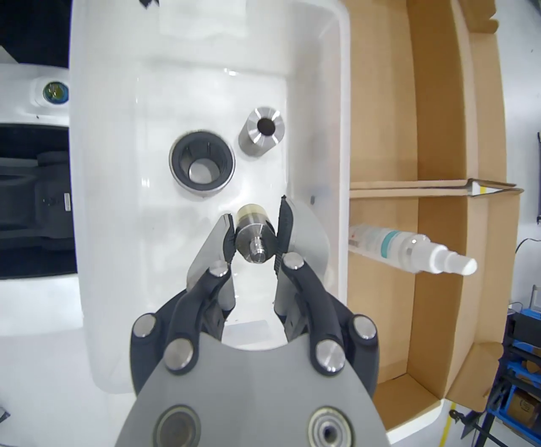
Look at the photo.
[request] I want to know how far the point at 389,319 is from the camera. Use cm. Return JSON.
[reply] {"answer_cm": 31.1}
[request] What's the distance between the point at 114,26 and the point at 60,110? Use cm. Return JSON.
[reply] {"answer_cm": 35.0}
[request] dist the point at 436,172 to the point at 367,138? Use cm. Return JSON.
[reply] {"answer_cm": 11.4}
[request] how far away is the point at 114,26 from the camera in this shot
Use cm. Return JSON.
[reply] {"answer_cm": 15.0}
[request] I want the one farther from the camera, the point at 367,138 or the point at 61,361. Return JSON.
[reply] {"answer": "point at 61,361"}
[request] How far does the point at 264,26 lie from the point of view of this shot? Use cm. Return JSON.
[reply] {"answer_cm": 17.0}
